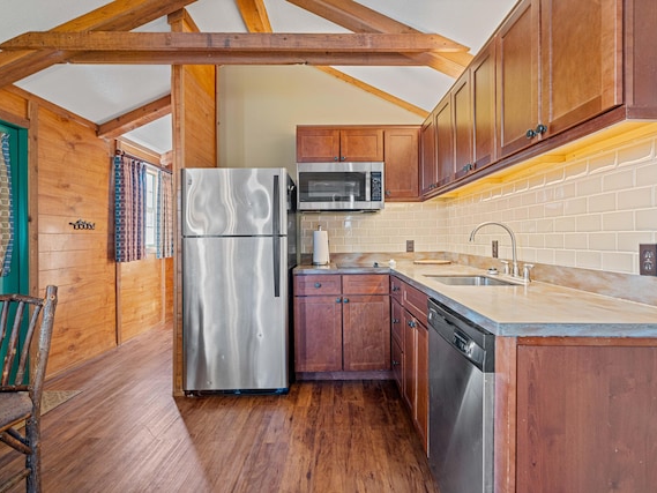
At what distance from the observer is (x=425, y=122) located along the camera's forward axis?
3.07m

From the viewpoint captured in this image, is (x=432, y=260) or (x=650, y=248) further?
(x=432, y=260)

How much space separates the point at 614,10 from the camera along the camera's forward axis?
975mm

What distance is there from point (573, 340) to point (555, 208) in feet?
3.15

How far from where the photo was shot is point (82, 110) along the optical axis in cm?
339

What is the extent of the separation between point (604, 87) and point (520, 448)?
1.09 meters

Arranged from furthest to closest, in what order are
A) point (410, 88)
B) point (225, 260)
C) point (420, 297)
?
1. point (410, 88)
2. point (225, 260)
3. point (420, 297)

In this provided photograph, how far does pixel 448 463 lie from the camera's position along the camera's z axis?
53.9 inches

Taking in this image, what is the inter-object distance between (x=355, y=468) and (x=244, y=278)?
1457mm

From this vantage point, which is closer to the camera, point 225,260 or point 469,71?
point 469,71

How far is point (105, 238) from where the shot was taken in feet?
12.6

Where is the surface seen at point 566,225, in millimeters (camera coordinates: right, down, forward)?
(1133, -99, 1652)

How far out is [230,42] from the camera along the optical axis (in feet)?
7.90

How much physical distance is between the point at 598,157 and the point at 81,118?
4086mm

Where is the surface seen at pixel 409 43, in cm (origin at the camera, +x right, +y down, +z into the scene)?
(53, -133, 232)

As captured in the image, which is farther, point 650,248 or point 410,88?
point 410,88

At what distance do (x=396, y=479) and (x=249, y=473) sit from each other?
2.37 feet

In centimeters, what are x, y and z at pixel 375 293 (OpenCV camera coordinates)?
(38, 38, 286)

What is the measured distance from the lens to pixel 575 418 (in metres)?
1.00

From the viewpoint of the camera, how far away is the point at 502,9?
74.9 inches

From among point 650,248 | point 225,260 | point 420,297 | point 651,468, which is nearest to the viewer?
point 651,468

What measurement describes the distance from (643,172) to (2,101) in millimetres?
3839

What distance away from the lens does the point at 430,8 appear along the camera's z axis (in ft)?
7.08
